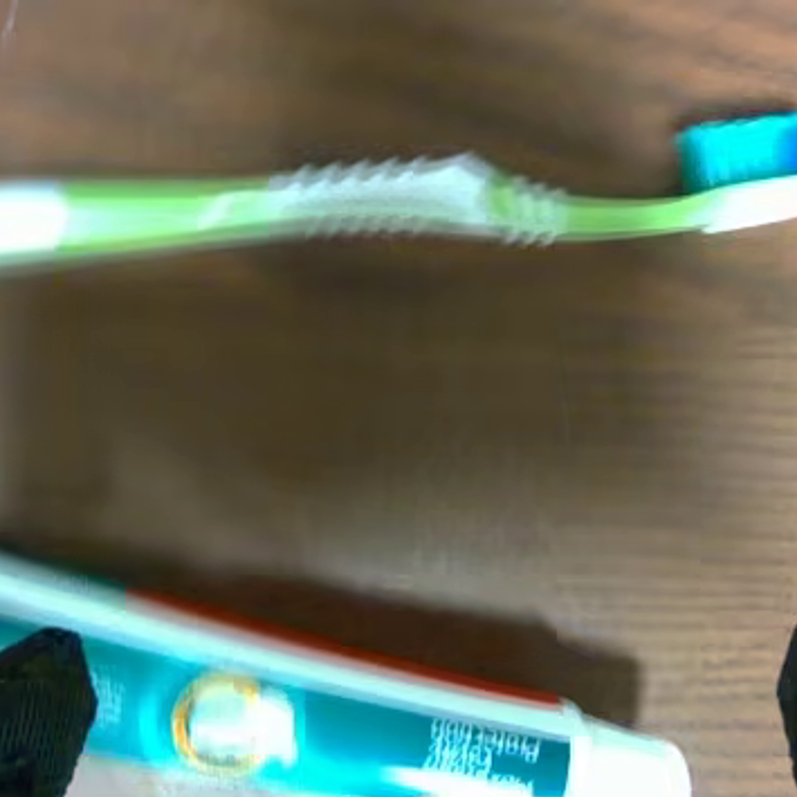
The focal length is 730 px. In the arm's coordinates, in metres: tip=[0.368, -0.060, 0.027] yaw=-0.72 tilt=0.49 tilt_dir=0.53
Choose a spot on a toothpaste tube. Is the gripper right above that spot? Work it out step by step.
Toothpaste tube: pixel (230, 699)
Where the gripper would land: (380, 592)
Gap right in the image ~ -0.026 m
Gap up in the image ~ -0.012 m
Image right, in the arm's axes = (cos(yaw), sin(yaw)) = (cos(-0.72), sin(-0.72)) = (0.752, -0.659)
Image up, in the arm's axes = (-sin(yaw), cos(yaw)) = (0.659, 0.752)
Move = gap right * image right + gap up * image up = -0.026 * (0.752, -0.659) + (-0.012) * (0.659, 0.752) = (-0.027, 0.008) m
New position = tip + move = (0.368, -0.060) + (-0.027, 0.008) = (0.341, -0.052) m
Distance to move = sqrt((-0.027)**2 + 0.008**2) = 0.028 m
Lined up (within 0.02 m)? 0.028 >= 0.02, so no
